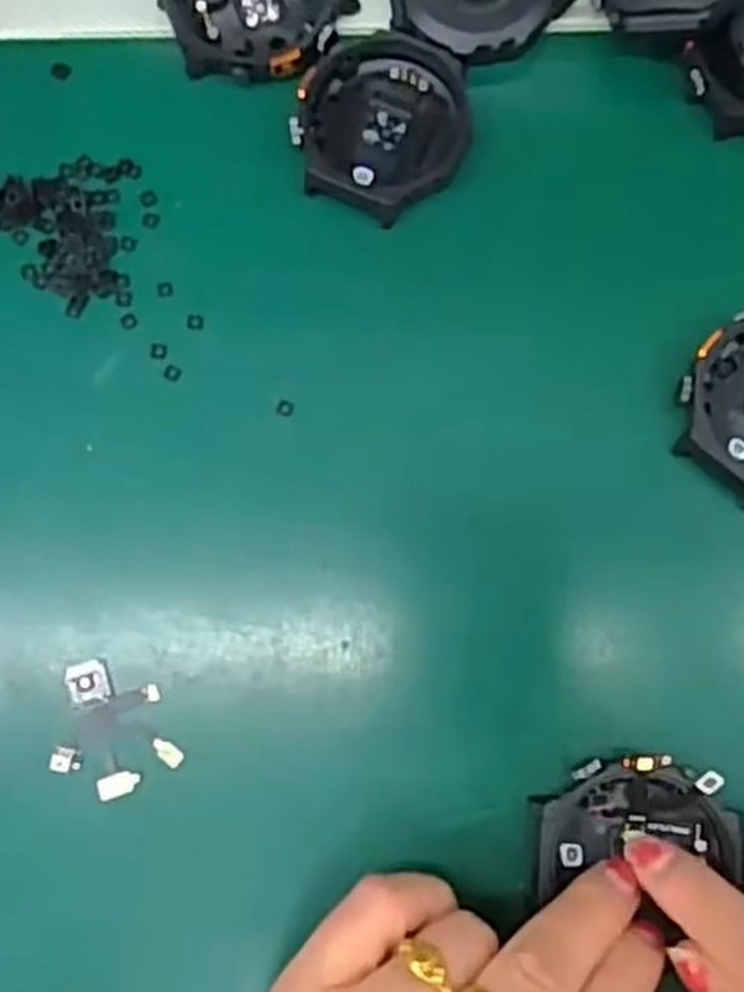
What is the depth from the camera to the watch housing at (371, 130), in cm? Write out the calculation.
Edges: (385, 32), (385, 228)
True size across the line of sight ≈ 5.7 cm
Size in the image = 228 - 32 = 196 px
Focal length ≈ 910 px
Depth = focal length × true size / size in the image = 910 × 5.7 / 196 = 26.5 cm
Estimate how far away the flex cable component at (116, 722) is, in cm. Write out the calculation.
Edges: (103, 659), (103, 802)
True size across the line of sight ≈ 3.8 cm
Size in the image = 802 - 659 = 143 px
Depth = focal length × true size / size in the image = 910 × 3.8 / 143 = 24.2 cm
